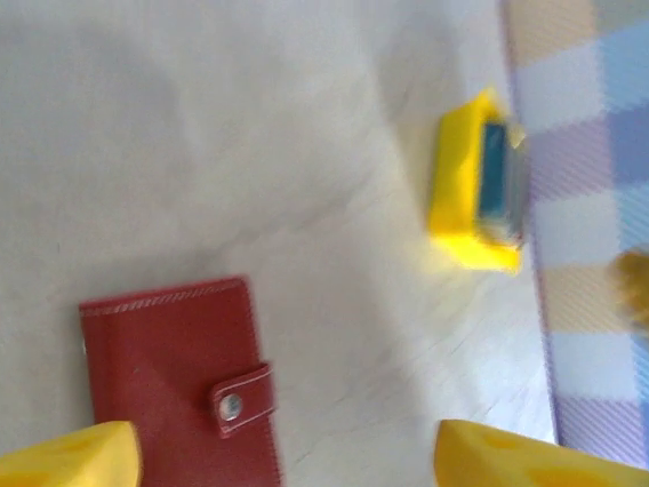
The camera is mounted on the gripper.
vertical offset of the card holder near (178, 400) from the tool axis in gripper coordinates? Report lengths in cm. down 5
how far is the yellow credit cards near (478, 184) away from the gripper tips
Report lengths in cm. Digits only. 31
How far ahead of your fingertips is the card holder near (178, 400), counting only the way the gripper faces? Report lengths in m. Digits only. 0.07
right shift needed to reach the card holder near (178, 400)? No.
